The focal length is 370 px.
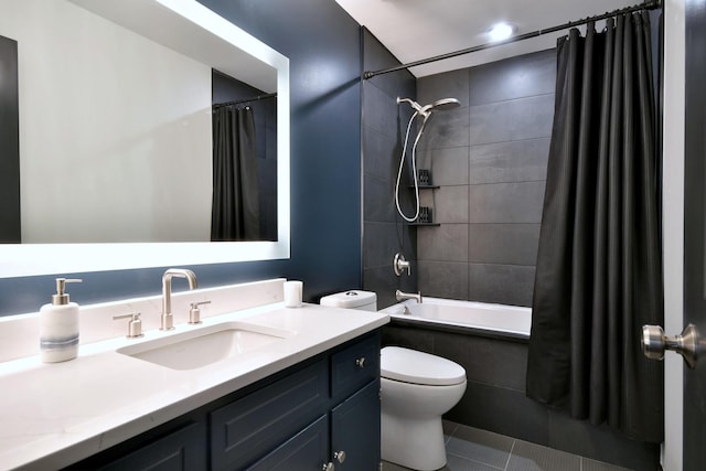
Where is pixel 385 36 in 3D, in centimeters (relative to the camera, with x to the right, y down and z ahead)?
(22, -137, 257)

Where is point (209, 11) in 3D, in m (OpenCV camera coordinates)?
(-0.55, -0.85, 1.41)

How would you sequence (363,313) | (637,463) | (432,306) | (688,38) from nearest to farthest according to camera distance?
(688,38)
(363,313)
(637,463)
(432,306)

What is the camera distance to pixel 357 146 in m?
2.39

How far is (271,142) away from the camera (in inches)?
68.3

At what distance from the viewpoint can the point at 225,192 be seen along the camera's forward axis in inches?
60.6

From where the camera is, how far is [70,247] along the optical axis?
3.46 feet

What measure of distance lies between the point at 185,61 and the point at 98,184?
1.89 ft

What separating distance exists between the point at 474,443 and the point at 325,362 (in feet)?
4.69

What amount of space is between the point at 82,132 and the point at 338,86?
56.7 inches

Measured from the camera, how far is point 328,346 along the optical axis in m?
1.10

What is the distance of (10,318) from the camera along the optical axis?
2.95 feet

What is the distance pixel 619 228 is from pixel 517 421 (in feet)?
3.84

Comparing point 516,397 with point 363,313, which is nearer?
point 363,313

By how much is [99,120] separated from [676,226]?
2132 mm

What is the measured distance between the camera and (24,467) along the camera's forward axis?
1.63 ft

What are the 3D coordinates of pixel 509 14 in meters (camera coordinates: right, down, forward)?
(0.96, -1.36, 2.29)

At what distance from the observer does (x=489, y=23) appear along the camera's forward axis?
2391mm

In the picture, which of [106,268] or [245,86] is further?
[245,86]

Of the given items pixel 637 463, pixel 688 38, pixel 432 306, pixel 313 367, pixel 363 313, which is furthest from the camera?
pixel 432 306

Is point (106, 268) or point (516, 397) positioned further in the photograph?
point (516, 397)

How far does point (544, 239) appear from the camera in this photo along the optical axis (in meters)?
2.07

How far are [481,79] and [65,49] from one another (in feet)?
9.07
